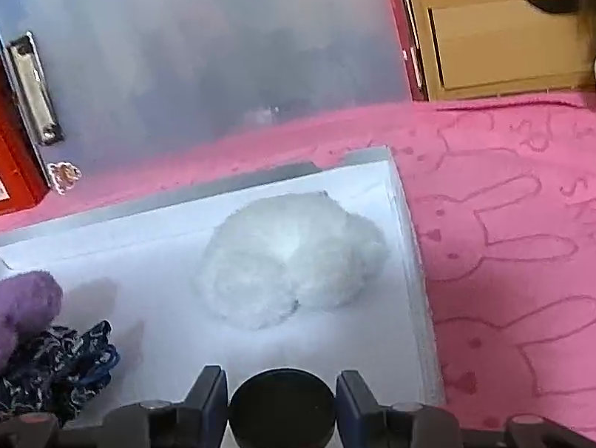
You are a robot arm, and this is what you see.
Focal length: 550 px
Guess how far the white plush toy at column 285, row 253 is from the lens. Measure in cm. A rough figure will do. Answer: roughly 26 centimeters
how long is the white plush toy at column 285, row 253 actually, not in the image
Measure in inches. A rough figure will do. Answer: roughly 4 inches
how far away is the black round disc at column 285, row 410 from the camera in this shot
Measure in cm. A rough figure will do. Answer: roughly 14 centimeters
